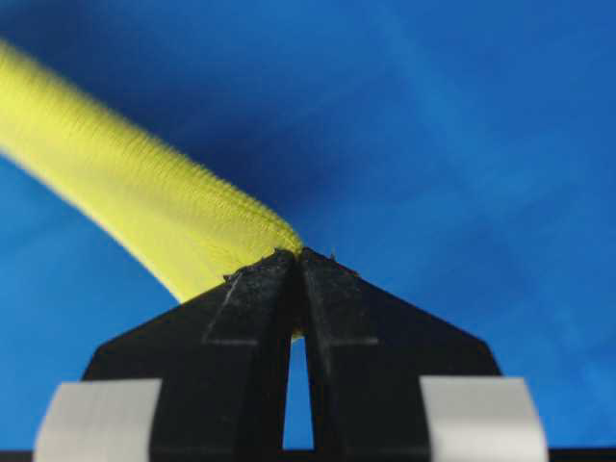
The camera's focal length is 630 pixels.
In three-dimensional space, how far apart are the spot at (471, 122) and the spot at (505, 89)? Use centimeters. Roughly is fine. Straight line: 3 cm.
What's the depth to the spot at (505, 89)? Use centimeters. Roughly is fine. Approximately 32 cm.
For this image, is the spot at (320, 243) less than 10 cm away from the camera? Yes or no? No.
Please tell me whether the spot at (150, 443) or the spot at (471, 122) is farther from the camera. The spot at (471, 122), I'd say.
